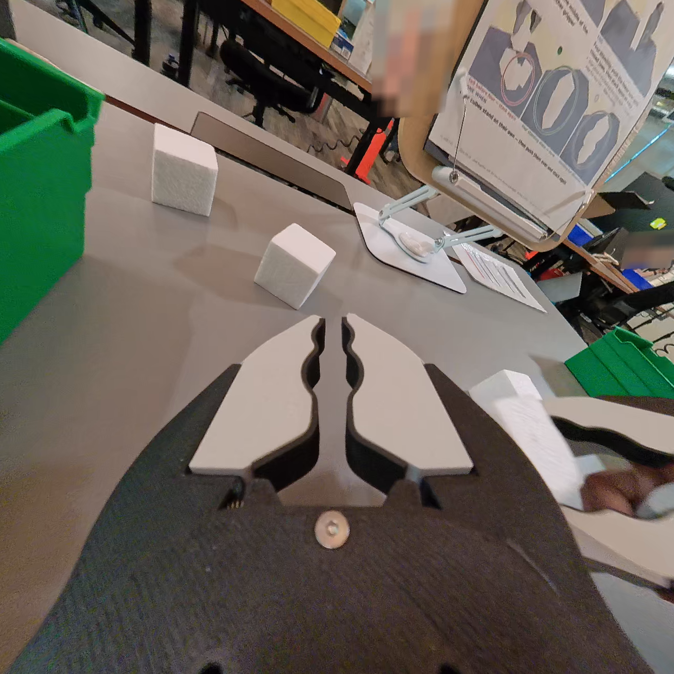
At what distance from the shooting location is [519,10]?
0.907 feet

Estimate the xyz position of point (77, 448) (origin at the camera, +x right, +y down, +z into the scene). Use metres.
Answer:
(-0.126, 0.054, 0.137)

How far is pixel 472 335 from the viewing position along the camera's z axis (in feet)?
1.419

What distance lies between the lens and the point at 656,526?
0.129 meters

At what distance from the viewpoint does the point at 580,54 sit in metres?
0.315

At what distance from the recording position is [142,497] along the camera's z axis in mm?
58

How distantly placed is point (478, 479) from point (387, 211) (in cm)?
47.9

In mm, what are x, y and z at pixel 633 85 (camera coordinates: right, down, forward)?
(372, -316, 355)

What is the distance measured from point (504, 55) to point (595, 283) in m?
3.612

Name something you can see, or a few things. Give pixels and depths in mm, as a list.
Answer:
- grey tabletop (127, 328): 183 mm
- green bin (40, 189): 124 mm
- white foam cube (293, 265): 243 mm

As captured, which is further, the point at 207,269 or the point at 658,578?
the point at 207,269

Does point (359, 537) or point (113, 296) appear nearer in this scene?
point (359, 537)

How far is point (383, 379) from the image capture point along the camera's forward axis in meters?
0.088

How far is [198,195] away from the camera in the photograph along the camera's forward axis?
26.8cm

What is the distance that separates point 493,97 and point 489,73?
21 millimetres

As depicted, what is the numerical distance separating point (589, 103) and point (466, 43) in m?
0.191

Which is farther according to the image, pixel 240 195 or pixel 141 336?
pixel 240 195

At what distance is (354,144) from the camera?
147.08 inches
